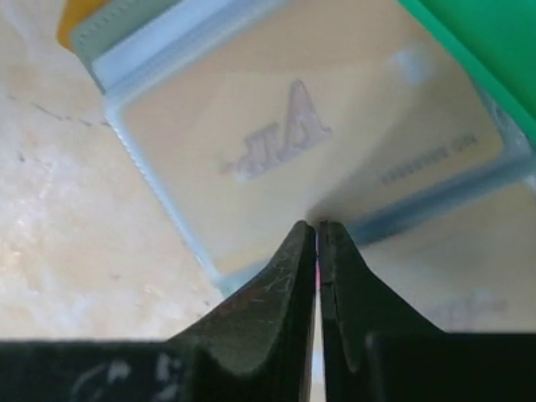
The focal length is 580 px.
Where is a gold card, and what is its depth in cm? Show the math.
Location: (324, 117)
Edges: (246, 29), (363, 216)
Span in pixels = √((363 - 246)² + (216 - 29)²) = 221 px
Actual span ≈ 5.5 cm
Distance = focal length · actual span / span in pixels = 580 · 5.5 / 221 = 14.4 cm
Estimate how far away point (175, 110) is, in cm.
15.3
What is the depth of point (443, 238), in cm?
14.6
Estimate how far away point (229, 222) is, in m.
0.160
